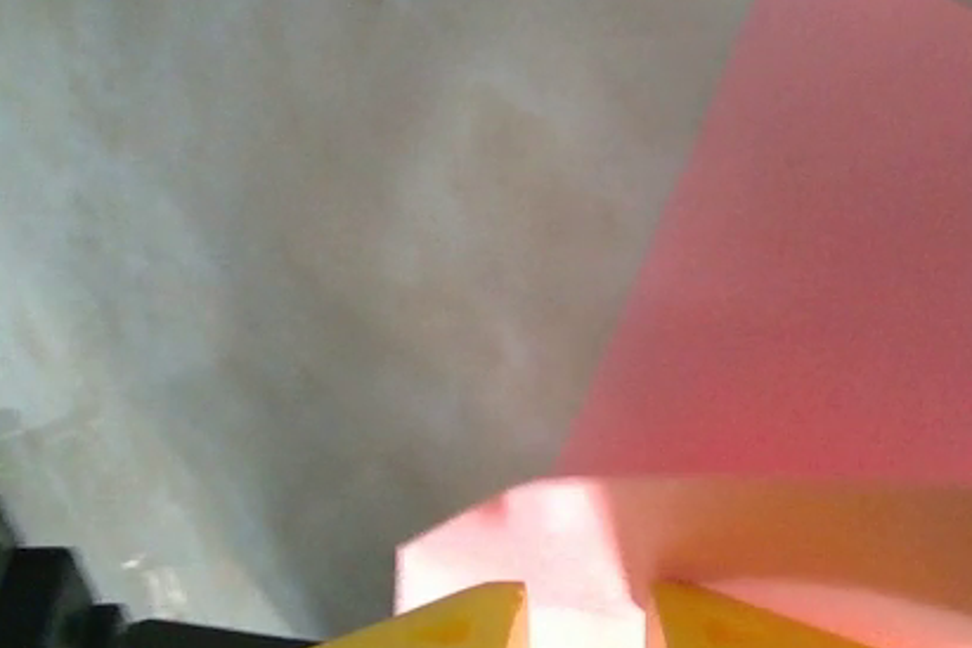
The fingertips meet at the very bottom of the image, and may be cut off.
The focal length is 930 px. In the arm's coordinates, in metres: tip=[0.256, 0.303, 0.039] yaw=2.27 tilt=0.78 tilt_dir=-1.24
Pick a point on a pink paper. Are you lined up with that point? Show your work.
Pink paper: at (944, 256)
Spot straight below the gripper: (709, 556)
Error right in the picture ≈ 0.022 m
Error up in the picture ≈ 0.037 m
Picture right, in the arm's axes = (cos(yaw), sin(yaw)) = (cos(2.27), sin(2.27)) = (-0.644, 0.765)
Picture up, in the arm's axes = (-sin(yaw), cos(yaw)) = (-0.765, -0.644)
Move = error right × picture right + error up × picture up = 0.022 × (-0.644, 0.765) + 0.037 × (-0.765, -0.644) = (-0.042, -0.007) m
New position = tip + move = (0.256, 0.303) + (-0.042, -0.007) = (0.214, 0.296) m
Distance to move = √((-0.042)² + (-0.007)²) = 0.043 m
Lined up (within 0.02 m)? 0.043 ≥ 0.02, so no
